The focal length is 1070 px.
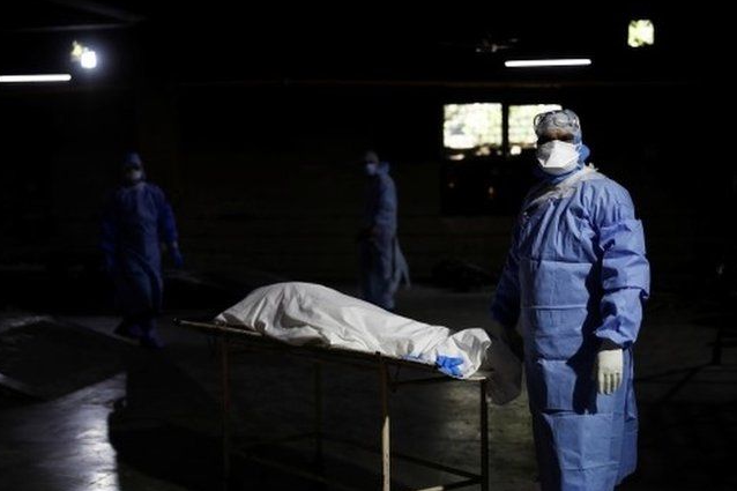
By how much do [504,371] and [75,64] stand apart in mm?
13214

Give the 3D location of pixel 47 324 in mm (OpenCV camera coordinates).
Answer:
(-3145, 771, 10517)

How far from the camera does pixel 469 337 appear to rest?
500 cm

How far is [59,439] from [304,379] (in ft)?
8.69

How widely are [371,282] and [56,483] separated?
274 inches

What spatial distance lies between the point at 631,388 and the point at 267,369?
5.90 metres

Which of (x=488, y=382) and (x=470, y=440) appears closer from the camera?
(x=488, y=382)

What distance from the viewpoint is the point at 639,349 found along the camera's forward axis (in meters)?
11.2

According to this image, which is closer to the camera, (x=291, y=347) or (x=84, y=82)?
(x=291, y=347)

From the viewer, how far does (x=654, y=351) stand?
11.1 m

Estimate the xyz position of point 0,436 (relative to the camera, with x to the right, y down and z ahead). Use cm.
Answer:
(-263, 136, 765)

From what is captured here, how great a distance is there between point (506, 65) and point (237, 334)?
11.7 meters

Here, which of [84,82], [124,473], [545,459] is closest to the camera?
[545,459]

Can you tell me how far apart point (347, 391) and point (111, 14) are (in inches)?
332

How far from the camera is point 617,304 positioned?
14.3ft

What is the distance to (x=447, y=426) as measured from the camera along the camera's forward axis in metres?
7.97

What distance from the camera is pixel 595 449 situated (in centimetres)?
449

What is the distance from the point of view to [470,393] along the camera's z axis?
30.2 ft

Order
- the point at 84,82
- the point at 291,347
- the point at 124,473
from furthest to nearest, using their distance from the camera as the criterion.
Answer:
the point at 84,82, the point at 124,473, the point at 291,347

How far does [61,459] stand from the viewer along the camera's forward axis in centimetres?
705

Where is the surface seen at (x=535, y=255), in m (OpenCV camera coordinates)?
(0.72, 0.05, 4.66)

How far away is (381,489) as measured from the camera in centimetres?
577

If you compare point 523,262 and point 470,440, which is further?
point 470,440
